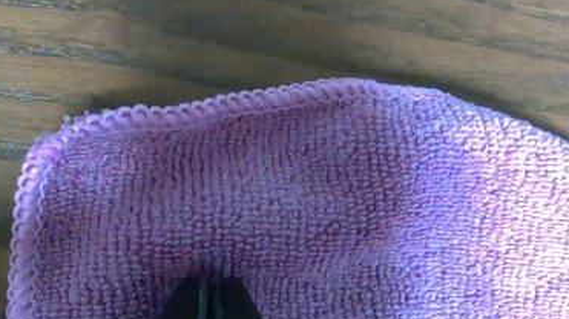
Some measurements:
From the viewpoint of this photo, point (x=266, y=115) is 10.5cm away.
As far as I can tell, point (x=57, y=63) is 9.6cm from the camera.
The camera is separated from point (x=55, y=166) by 9.1cm.
Seen from the camera, of point (x=568, y=295) and point (x=154, y=68) the further one is point (x=568, y=295).
